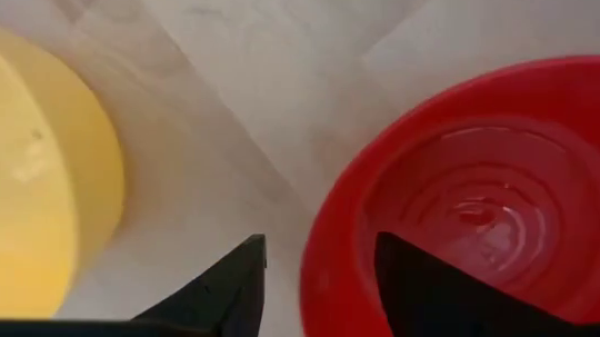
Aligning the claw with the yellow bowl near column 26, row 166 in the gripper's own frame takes 0.121 m left and 0.010 m up.
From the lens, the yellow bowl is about 0.152 m away.
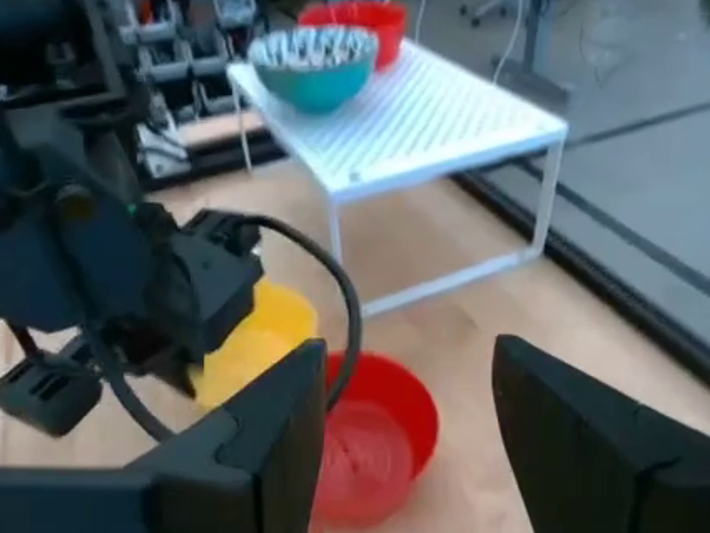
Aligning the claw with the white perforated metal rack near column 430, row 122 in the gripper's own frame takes 0.055 m right and 0.007 m up.
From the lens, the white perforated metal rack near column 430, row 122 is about 0.472 m away.
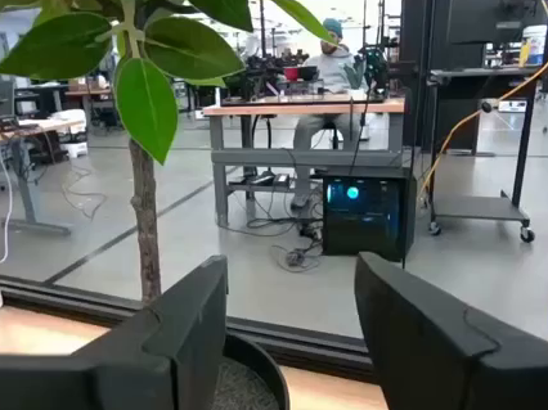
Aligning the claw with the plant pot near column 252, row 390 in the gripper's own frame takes 0.008 m left and 0.125 m down.
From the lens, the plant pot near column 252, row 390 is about 0.231 m away.
